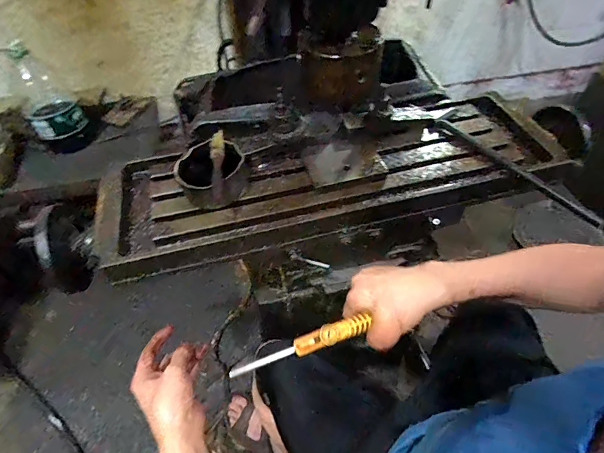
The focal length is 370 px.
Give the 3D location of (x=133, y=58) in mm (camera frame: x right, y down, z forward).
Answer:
(-730, -724, 1606)

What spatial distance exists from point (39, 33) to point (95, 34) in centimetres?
21.2

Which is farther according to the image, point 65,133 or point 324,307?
point 65,133

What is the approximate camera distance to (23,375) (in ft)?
4.26

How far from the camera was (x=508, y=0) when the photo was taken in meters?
1.62

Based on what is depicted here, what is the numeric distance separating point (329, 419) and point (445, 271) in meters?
0.32

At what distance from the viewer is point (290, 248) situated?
64.5 centimetres

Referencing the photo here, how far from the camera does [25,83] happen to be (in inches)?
47.27

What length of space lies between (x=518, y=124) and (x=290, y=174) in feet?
1.57

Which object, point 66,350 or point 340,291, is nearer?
point 340,291

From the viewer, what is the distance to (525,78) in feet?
7.25

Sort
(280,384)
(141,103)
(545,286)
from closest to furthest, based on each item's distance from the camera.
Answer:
(545,286), (280,384), (141,103)

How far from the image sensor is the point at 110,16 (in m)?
1.46

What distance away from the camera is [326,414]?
578 mm

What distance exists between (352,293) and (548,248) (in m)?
0.22

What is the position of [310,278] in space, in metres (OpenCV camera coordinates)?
(0.017, 0.101, 0.717)

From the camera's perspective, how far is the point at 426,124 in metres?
0.71

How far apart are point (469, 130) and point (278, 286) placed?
0.49m

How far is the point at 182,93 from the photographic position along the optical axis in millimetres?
870

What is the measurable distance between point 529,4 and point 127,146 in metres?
1.86

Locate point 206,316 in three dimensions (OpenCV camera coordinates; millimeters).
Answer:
(-375, 354, 1459)

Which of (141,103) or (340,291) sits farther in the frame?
(141,103)

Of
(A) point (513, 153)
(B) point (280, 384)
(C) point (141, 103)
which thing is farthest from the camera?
(C) point (141, 103)
